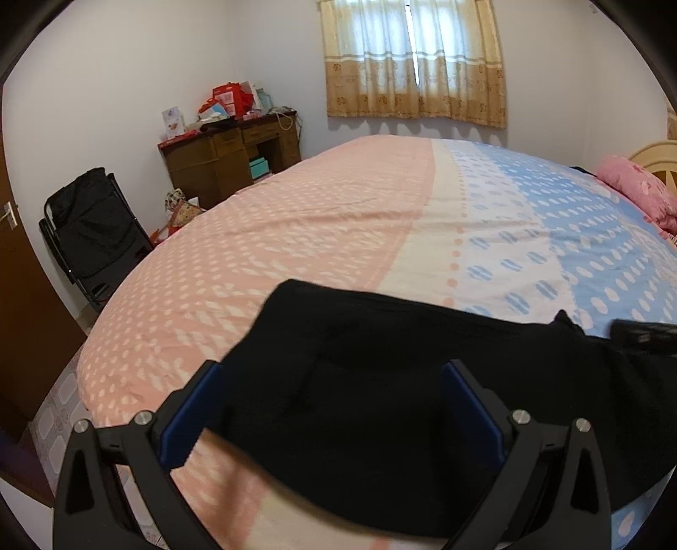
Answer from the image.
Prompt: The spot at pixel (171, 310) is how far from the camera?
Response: The camera is 8.6 in from the spot at pixel (171, 310).

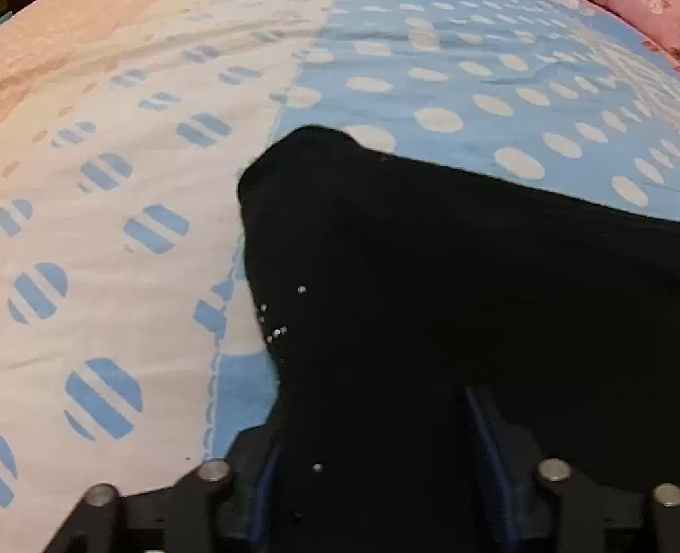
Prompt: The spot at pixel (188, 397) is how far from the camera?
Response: The camera is 4.6 in from the spot at pixel (188, 397).

